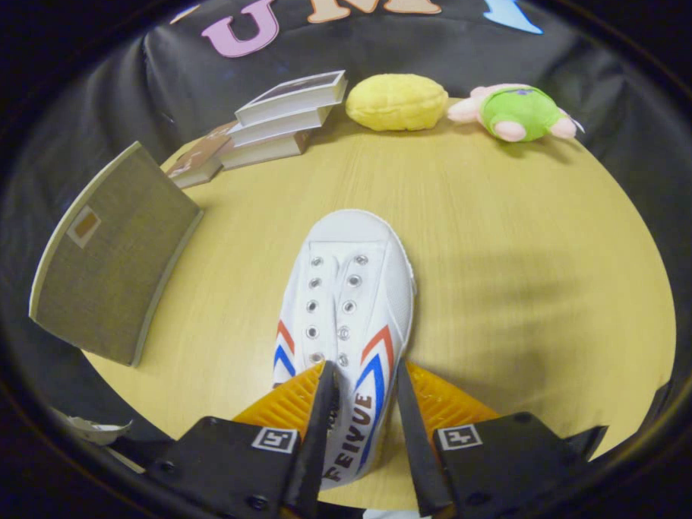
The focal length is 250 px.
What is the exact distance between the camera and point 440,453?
2.04 inches

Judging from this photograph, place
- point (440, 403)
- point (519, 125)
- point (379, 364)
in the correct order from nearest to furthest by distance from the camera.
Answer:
point (440, 403) < point (379, 364) < point (519, 125)

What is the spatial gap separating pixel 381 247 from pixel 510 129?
0.27 m

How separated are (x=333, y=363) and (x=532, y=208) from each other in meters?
0.26

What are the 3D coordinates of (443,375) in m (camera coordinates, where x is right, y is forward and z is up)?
(0.071, 0.154, -0.098)

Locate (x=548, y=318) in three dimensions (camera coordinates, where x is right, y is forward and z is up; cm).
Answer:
(16.8, 15.2, -5.4)

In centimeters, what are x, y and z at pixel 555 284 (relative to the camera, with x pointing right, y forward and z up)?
(18.6, 16.4, -2.3)

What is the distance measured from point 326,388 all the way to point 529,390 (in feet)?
0.51

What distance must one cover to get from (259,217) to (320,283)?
0.18m

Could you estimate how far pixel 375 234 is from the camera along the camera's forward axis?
0.613ft

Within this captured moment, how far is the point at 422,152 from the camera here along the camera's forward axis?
30.7 centimetres

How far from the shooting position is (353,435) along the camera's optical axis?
0.369ft

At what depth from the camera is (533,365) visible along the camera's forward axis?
5.36 inches

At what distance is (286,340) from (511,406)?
0.18 meters

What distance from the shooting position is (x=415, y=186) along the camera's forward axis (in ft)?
0.89

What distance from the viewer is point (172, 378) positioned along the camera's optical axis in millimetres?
201

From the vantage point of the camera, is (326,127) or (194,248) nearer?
(194,248)

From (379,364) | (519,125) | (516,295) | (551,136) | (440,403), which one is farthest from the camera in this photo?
(551,136)

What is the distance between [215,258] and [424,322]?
0.25m

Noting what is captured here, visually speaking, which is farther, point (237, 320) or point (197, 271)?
point (197, 271)

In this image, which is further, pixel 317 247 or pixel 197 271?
pixel 197 271

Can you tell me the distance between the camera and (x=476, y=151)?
0.29 m

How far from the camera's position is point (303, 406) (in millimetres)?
95
